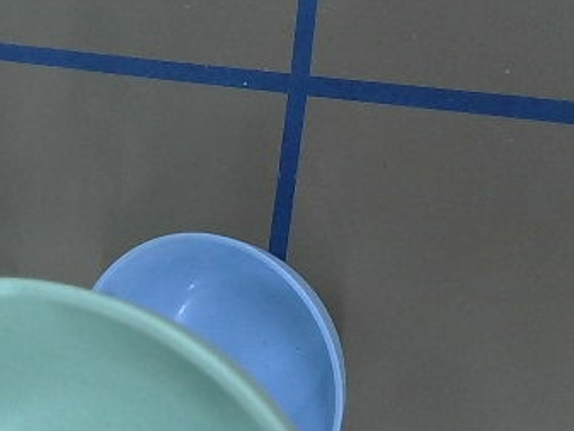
Using depth, how far is the spot at pixel (266, 298) from the blue bowl located at (241, 331)? Roughly is fine. About 2 centimeters.
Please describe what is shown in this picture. The picture shows a pale green, rounded container partly overlapping a light blue bowl on a grey surface marked with crossing dark blue lines.
please estimate depth for the blue bowl located at (241, 331)
Roughly is fine. About 35 centimeters.
How far does the camera sit from the spot at pixel (256, 310)? Roughly is fine. About 35 centimeters.
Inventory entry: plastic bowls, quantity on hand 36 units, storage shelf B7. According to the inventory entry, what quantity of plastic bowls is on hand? 36 units
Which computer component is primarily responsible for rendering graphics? The graphics processing unit (GPU)
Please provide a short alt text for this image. Two rounded, bowl-like containers on a grey surface with blue lines.
The spot at pixel (409, 256) — depth? Roughly is fine. About 33 centimeters.
